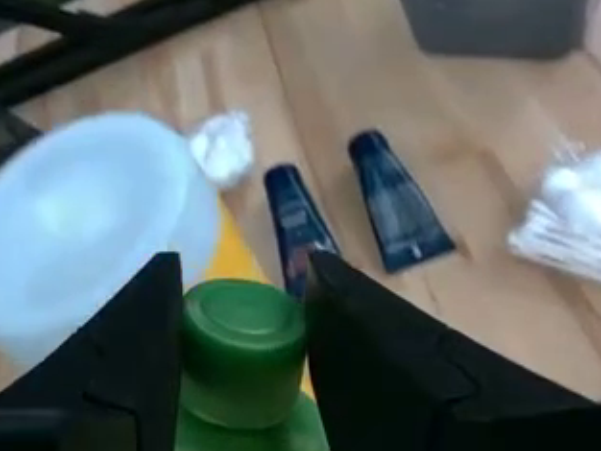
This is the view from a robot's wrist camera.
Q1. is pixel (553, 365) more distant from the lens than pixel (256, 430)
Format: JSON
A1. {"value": true}

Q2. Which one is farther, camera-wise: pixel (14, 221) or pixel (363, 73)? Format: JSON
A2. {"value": "pixel (363, 73)"}

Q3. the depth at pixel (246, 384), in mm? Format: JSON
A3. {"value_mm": 98}

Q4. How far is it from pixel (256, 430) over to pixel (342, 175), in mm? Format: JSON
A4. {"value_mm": 386}

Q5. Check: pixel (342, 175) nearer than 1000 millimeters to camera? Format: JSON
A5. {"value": true}

